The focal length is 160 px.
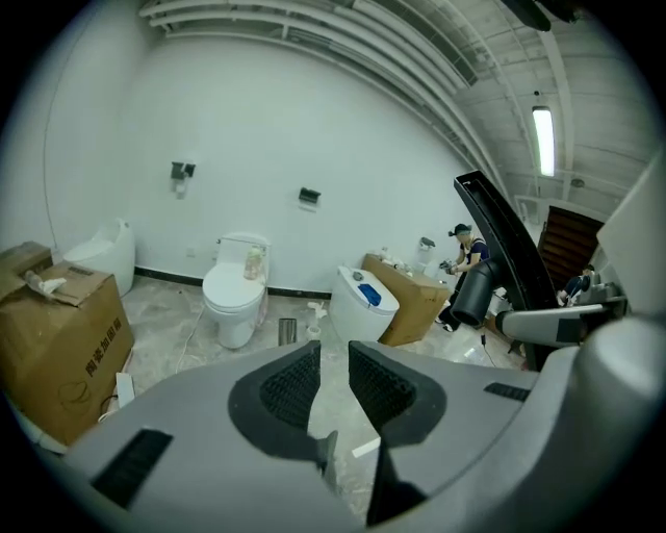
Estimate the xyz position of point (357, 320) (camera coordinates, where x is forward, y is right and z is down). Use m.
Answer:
(1.067, 0.157, 0.400)

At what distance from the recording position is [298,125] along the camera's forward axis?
1.050 meters

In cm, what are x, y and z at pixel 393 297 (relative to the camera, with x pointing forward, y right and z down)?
(119.4, 46.7, 26.8)

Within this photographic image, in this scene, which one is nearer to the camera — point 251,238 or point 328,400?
point 328,400

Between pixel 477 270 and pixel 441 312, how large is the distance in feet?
7.794

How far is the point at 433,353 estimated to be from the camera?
1.290m

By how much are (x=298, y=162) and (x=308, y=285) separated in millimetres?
1194

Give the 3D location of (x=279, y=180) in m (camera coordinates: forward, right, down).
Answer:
(1.186, -0.468, -0.697)

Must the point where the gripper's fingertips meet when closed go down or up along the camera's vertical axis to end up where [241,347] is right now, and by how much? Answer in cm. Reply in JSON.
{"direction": "down", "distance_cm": 48.7}

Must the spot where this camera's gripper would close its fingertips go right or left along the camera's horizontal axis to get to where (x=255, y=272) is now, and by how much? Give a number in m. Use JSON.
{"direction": "left", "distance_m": 0.474}

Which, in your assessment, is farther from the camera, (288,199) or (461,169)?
(461,169)

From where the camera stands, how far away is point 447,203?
6.417ft

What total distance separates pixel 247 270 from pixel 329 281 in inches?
39.81

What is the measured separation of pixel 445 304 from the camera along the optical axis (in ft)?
5.277

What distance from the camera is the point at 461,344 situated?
152.7 centimetres

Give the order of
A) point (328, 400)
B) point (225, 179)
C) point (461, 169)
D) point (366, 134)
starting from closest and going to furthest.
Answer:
point (328, 400)
point (225, 179)
point (366, 134)
point (461, 169)

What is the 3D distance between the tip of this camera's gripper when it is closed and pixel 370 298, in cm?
97.8

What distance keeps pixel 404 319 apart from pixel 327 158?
1.525 meters

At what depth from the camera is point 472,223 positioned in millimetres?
2387

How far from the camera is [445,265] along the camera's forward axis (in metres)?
1.883

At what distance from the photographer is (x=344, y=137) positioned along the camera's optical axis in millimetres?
1216

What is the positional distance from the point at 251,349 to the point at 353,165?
1.717m

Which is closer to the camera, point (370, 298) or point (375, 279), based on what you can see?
point (370, 298)

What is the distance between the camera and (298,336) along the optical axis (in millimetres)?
1120

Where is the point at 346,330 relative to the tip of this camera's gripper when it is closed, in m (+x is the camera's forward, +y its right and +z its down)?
(1.063, 0.076, 0.472)

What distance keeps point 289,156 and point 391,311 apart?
1.444 metres

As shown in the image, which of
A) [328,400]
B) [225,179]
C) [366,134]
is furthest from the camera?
[366,134]
